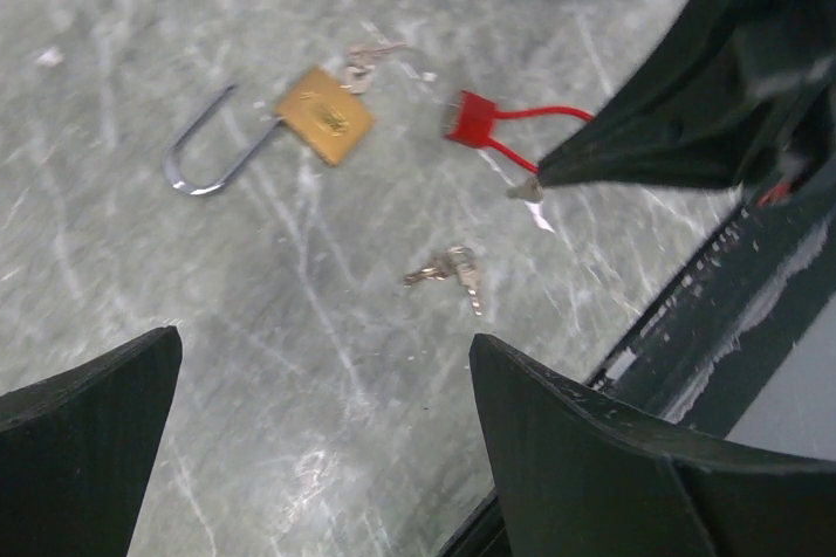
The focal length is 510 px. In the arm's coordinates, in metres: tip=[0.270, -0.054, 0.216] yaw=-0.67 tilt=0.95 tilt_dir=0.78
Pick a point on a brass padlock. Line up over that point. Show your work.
Brass padlock: at (320, 110)
Going straight down, the gripper lands at: (284, 324)
Gap right in the picture ~ 0.019 m
Gap up in the picture ~ 0.147 m
Picture right, in the arm's axes = (cos(yaw), sin(yaw)) = (cos(-0.67), sin(-0.67)) = (0.784, -0.621)
Picture up, in the arm's axes = (-sin(yaw), cos(yaw)) = (0.621, 0.784)
Move = gap right * picture right + gap up * picture up = 0.019 * (0.784, -0.621) + 0.147 * (0.621, 0.784) = (0.106, 0.103) m
New position = tip + move = (0.270, -0.054) + (0.106, 0.103) = (0.376, 0.049) m
Length of the move = sqrt(0.106**2 + 0.103**2) = 0.148 m
Lined up before moving (within 0.02 m)? 0.148 >= 0.02, so no
